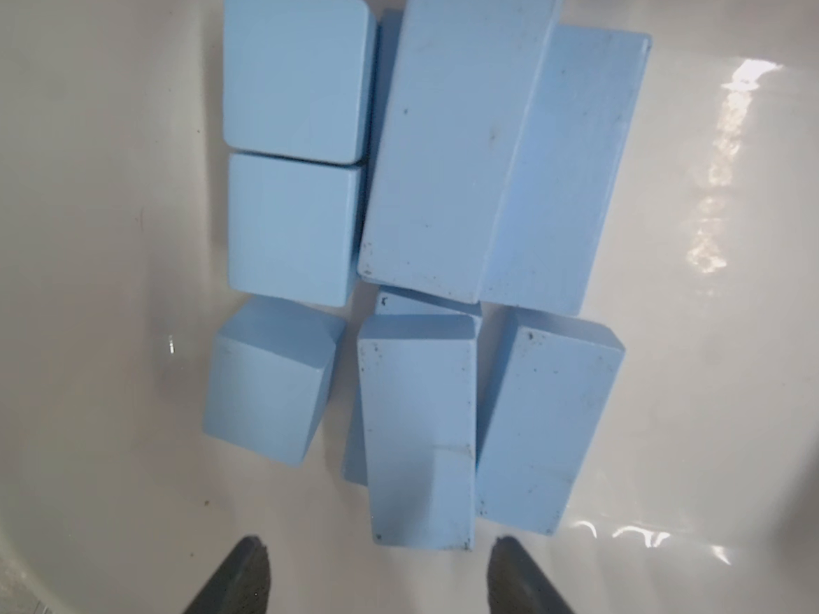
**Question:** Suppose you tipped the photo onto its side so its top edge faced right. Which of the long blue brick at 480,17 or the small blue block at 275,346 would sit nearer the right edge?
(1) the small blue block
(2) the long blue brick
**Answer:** 2

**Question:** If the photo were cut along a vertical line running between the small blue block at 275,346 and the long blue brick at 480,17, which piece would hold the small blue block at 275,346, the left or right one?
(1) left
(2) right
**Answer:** 1

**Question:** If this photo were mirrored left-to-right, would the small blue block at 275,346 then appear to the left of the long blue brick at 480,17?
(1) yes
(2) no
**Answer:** 2

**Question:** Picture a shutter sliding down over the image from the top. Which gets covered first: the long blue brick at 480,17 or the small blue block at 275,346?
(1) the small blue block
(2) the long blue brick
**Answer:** 2

